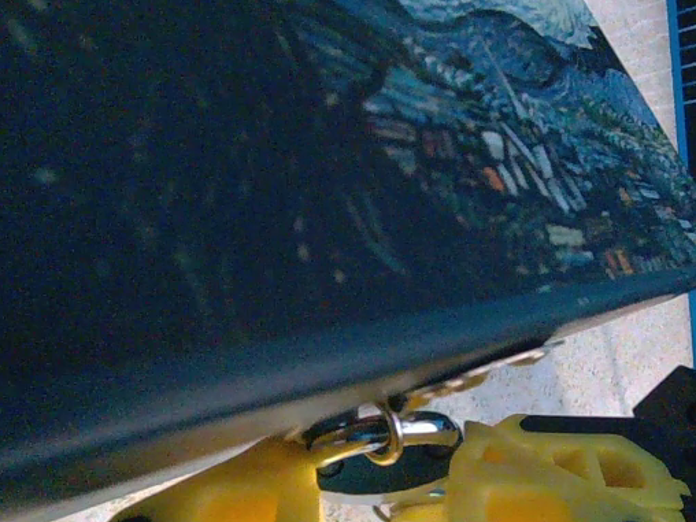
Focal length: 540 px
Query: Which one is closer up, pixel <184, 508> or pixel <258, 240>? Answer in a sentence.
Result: That's pixel <258, 240>.
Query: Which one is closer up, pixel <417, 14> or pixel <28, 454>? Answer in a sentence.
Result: That's pixel <28, 454>.
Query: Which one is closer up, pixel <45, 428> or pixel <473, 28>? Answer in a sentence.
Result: That's pixel <45, 428>.
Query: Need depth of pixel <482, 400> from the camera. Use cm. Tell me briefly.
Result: Around 25.2cm.
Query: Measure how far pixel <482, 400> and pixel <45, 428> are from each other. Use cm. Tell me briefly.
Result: Somewhere around 24.1cm.
